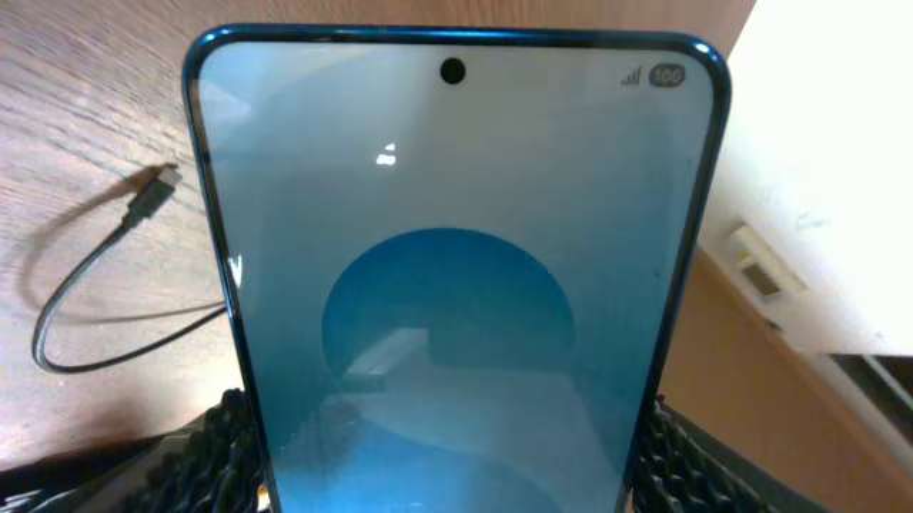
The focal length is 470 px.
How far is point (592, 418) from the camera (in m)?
0.089
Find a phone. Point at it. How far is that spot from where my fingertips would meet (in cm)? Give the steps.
Where the fingertips would meet: at (452, 421), depth ≈ 9.5 cm
Phone: at (454, 171), depth ≈ 7.3 cm
Forward = object depth - fingertip depth = 7.3 - 9.5 = -2.2 cm
Right of the fingertips ≈ 0.0 cm
Down from the fingertips ≈ -4.7 cm
Straight-line distance = √(forward² + right² + down²) = √((-2.2)² + 0.0² + (-4.7)²) = 5.2 cm
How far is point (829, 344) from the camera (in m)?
0.680
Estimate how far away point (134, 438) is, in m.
0.462
